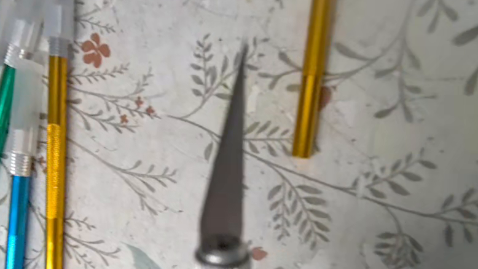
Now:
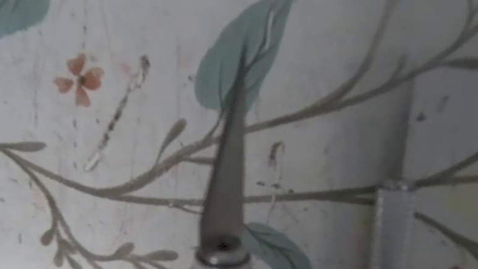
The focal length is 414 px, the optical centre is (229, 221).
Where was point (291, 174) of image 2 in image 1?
out of view
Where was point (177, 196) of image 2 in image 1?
out of view
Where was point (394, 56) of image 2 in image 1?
out of view
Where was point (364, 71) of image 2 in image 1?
out of view
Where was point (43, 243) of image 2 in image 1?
out of view
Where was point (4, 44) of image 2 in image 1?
out of view
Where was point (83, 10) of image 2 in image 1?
out of view
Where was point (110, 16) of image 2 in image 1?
out of view
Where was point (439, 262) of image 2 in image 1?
out of view
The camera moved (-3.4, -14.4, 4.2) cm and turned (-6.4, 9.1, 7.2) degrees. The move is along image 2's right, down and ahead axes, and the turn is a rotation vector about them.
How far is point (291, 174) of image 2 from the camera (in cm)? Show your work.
In image 1: out of view, so can't triangulate
Depth ≈ 9.4 cm
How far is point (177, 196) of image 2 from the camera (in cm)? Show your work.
In image 1: out of view, so can't triangulate
Depth ≈ 9.9 cm
